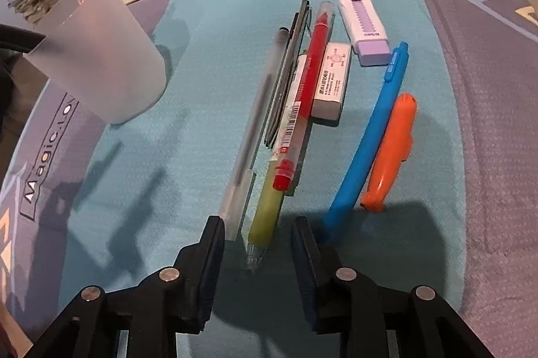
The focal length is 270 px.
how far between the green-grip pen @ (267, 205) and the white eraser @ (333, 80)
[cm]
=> around 7.8 centimeters
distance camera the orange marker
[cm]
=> around 12.0 centimeters
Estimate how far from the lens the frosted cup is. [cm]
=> around 13.4 centimeters
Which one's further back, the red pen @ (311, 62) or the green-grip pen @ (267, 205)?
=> the red pen
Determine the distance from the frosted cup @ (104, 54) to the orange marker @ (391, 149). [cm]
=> around 16.8 centimeters
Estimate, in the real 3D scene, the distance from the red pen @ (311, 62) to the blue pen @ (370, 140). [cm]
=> around 5.7 centimeters
